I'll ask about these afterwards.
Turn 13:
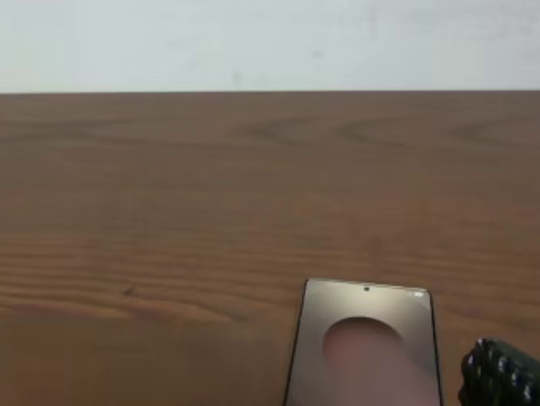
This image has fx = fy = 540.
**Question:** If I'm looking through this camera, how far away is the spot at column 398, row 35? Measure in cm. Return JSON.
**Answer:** {"answer_cm": 57.9}

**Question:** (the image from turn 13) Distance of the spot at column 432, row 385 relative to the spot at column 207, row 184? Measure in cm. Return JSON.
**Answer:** {"answer_cm": 24.3}

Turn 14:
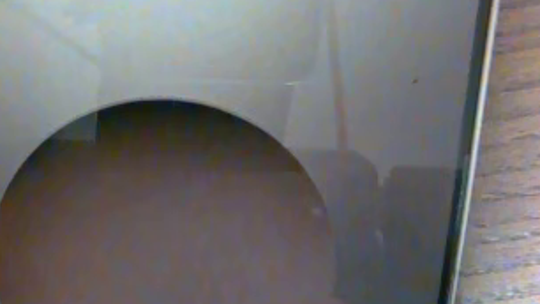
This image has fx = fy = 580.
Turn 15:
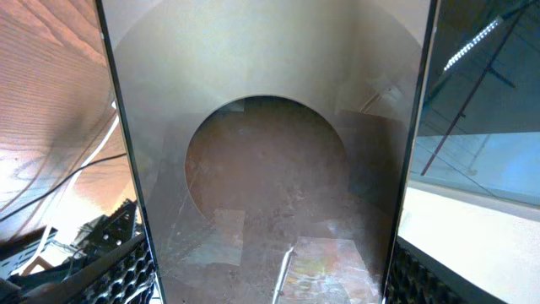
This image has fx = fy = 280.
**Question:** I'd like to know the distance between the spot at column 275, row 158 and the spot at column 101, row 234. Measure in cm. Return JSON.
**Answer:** {"answer_cm": 44.9}

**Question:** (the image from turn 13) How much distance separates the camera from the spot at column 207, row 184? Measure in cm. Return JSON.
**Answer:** {"answer_cm": 45.0}

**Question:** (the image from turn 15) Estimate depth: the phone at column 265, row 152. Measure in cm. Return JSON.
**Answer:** {"answer_cm": 7.4}

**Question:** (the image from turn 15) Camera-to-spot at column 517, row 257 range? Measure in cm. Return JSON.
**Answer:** {"answer_cm": 106.0}

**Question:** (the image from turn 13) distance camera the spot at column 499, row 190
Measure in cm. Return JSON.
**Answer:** {"answer_cm": 44.2}

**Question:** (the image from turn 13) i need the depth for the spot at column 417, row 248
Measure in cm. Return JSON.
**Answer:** {"answer_cm": 38.1}

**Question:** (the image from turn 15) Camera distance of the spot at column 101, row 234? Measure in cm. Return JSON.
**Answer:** {"answer_cm": 41.7}

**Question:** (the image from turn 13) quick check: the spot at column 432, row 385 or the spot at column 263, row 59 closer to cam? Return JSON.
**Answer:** {"answer": "spot at column 432, row 385"}

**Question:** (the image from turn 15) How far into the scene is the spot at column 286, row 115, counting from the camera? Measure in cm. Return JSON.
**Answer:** {"answer_cm": 7.0}

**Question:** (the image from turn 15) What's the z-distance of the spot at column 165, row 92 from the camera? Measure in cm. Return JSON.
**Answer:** {"answer_cm": 6.9}

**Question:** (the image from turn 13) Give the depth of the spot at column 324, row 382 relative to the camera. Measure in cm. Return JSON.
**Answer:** {"answer_cm": 27.9}

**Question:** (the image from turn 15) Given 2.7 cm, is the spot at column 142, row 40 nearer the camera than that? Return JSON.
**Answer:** {"answer": false}

